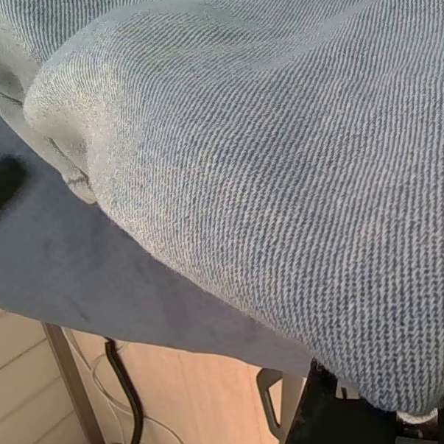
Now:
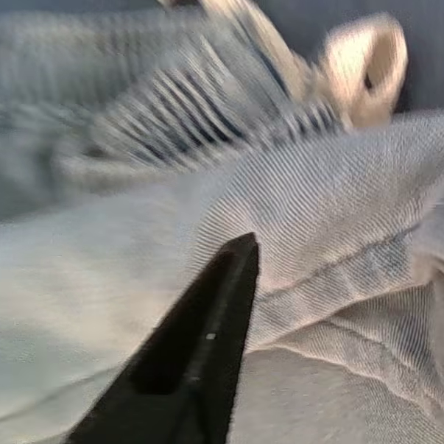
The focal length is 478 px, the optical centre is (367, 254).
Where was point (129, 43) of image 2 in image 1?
out of view
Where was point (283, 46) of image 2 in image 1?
out of view
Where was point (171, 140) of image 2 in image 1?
out of view
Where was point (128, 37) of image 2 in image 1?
out of view
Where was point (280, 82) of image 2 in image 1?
out of view
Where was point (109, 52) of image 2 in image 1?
out of view
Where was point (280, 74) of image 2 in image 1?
out of view
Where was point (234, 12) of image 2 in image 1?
out of view
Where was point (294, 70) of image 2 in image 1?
out of view
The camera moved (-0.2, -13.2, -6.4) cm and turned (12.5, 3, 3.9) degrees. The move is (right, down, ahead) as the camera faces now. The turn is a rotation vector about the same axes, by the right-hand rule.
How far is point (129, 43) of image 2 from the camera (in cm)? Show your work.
Match in image 1: out of view, so can't triangulate
Depth ≈ 19.9 cm
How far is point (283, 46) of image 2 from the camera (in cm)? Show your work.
Match in image 1: out of view, so can't triangulate
Depth ≈ 19.3 cm
